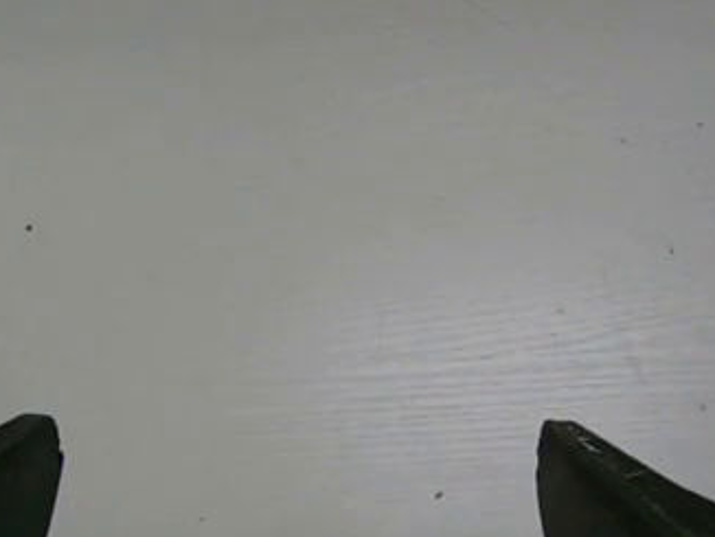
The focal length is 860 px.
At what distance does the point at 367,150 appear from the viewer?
43.6 cm

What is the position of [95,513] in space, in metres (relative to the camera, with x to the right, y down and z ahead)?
(-0.120, 0.112, 0.380)

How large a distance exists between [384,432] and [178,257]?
0.14 m

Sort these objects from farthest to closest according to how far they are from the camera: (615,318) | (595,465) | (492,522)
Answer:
1. (615,318)
2. (492,522)
3. (595,465)

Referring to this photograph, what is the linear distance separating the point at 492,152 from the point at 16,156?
0.25 metres

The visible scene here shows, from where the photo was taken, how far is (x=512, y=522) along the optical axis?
36.1cm

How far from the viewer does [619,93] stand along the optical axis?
434 millimetres

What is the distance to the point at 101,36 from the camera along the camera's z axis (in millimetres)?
480

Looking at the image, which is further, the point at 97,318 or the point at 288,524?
the point at 97,318

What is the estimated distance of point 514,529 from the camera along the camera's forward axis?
0.36 metres

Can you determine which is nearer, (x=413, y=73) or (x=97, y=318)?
(x=97, y=318)

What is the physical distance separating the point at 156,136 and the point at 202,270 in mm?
82

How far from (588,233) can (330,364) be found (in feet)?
0.44

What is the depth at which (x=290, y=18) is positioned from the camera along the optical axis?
0.47 m

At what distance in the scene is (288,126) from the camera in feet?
1.46

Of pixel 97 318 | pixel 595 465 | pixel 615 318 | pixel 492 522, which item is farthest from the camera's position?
pixel 97 318

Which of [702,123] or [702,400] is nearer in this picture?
[702,400]

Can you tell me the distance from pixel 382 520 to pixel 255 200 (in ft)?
0.55

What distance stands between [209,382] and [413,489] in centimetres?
10.7

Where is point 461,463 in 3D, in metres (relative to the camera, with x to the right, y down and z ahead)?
(0.045, 0.085, 0.373)

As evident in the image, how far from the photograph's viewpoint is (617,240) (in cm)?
40.5

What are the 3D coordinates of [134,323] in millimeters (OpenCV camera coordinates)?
(-108, 27, 414)

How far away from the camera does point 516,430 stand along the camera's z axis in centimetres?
37.6
